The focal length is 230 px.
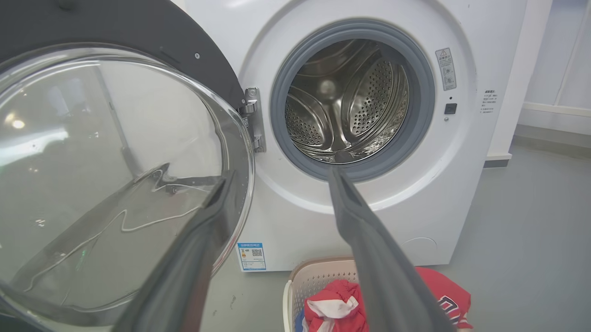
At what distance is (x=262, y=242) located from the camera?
61.4 centimetres

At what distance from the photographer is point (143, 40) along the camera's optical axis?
0.25 m

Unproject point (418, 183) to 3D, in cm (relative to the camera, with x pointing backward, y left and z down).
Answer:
(-53.7, -29.8, 5.6)

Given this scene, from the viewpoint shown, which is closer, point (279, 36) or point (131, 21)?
point (131, 21)

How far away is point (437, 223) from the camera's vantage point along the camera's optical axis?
1.891 feet

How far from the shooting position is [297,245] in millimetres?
614

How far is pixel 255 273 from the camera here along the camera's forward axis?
27.43 inches

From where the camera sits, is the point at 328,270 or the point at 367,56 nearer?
the point at 328,270

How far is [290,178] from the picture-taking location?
1.798 ft

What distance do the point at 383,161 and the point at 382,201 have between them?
0.350ft

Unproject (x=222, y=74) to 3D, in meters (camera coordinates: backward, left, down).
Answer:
(-0.357, 0.114, -0.136)

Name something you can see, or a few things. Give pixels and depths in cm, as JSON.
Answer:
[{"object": "door", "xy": [115, 32], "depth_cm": 22.7}]

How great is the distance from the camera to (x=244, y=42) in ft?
1.35

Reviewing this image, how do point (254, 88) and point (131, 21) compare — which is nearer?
point (131, 21)

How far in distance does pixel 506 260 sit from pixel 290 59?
0.88 meters

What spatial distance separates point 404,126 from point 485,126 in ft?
0.52

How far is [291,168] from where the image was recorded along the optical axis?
539mm

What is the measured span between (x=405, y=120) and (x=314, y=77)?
0.40 meters
